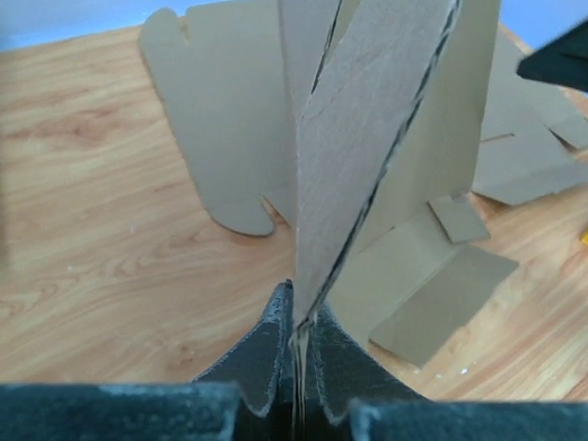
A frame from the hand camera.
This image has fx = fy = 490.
Estimate the camera's range to the cardboard at pixel column 382, row 107.
A) 10.3 cm
B) 15.5 cm
C) 6.9 cm
A

Estimate the camera's range to pixel column 485, row 278.
A) 50.2 cm
B) 26.4 cm
C) 13.9 cm
A

Estimate the camera's range to pixel column 360, row 272.
A) 23.8 cm
B) 48.1 cm
C) 11.8 cm
D) 5.9 cm
B

